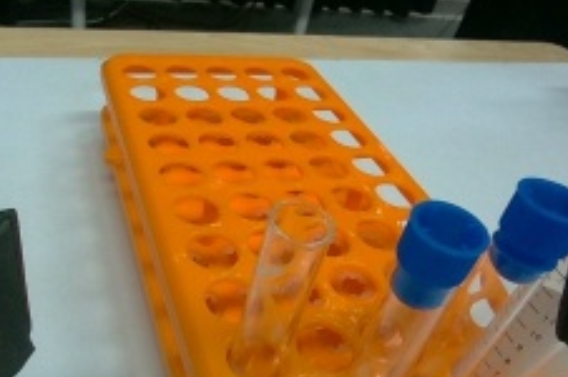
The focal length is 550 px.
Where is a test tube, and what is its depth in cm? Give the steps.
Location: (290, 267)
Edges: (254, 284), (304, 299)
Size in pixels = sqrt((304 - 254)^2 + (299 - 284)^2) = 52 px
Real size: about 1.3 cm
Depth = focal length * real size / size in pixels = 550 * 1.3 / 52 = 13.8 cm
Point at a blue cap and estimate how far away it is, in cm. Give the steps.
Location: (443, 242)
Edges: (400, 297), (463, 209)
Size in pixels = sqrt((463 - 400)^2 + (297 - 209)^2) = 108 px
Real size: about 2.3 cm
Depth = focal length * real size / size in pixels = 550 * 2.3 / 108 = 11.7 cm
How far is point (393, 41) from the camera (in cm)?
58.9
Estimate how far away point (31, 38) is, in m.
0.435
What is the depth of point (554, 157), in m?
0.403
